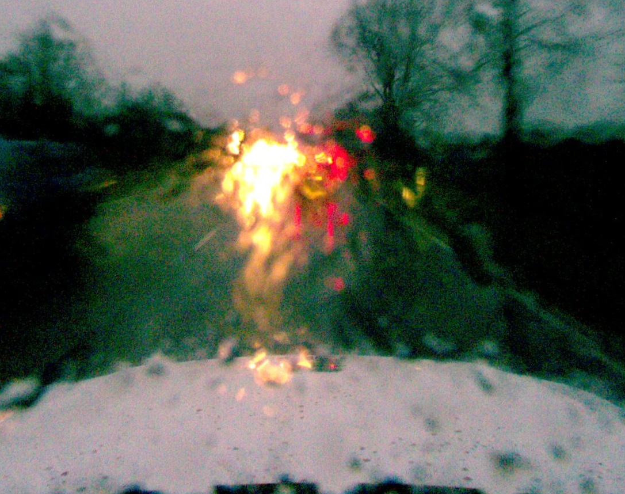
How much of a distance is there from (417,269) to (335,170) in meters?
5.70

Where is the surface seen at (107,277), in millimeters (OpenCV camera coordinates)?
(-2455, 340, 6757)

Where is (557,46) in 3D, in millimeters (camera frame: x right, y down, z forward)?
(5608, -4509, 12370)

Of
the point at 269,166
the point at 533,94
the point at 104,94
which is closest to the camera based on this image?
the point at 533,94

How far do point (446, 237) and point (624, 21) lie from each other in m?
5.82

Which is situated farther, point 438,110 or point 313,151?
point 438,110

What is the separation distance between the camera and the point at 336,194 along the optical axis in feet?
60.7

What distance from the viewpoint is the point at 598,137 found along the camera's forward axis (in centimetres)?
1215

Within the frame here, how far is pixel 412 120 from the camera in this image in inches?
1117

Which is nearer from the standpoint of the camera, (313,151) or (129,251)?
(129,251)

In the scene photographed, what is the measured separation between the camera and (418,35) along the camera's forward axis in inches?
1033

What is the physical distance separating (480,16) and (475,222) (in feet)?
18.5

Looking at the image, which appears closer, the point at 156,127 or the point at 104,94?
the point at 104,94

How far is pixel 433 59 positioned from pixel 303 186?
1343cm

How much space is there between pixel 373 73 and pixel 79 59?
16.1m

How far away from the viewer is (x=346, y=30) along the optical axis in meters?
29.8

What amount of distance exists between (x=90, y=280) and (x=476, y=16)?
36.8 feet

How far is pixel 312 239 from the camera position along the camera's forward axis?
61.5ft

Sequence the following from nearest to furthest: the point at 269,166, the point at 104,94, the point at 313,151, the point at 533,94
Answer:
the point at 533,94 < the point at 313,151 < the point at 104,94 < the point at 269,166

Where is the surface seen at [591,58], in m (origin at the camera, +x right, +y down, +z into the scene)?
(6.08, -4.04, 11.84)

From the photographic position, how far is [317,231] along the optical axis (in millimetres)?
18740

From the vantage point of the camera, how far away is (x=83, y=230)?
7.40 metres

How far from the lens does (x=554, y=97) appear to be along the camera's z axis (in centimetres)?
1541
